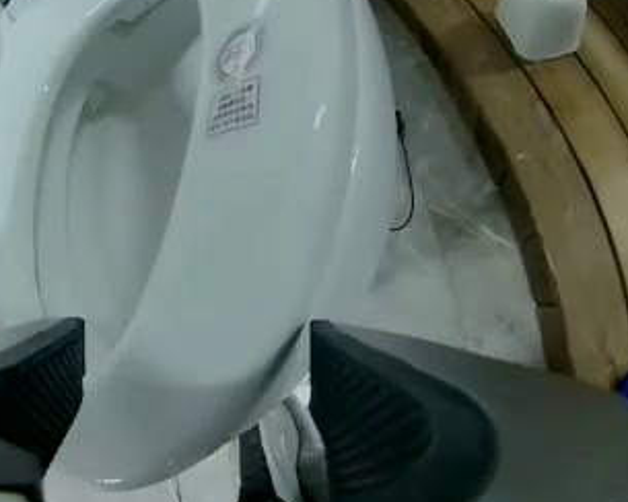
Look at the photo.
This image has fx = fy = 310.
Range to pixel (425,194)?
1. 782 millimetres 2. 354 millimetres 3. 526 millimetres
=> 3. 526 millimetres
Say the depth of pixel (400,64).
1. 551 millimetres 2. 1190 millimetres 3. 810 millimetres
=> 1. 551 millimetres
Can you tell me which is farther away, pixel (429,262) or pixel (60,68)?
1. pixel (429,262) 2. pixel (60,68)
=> 1. pixel (429,262)
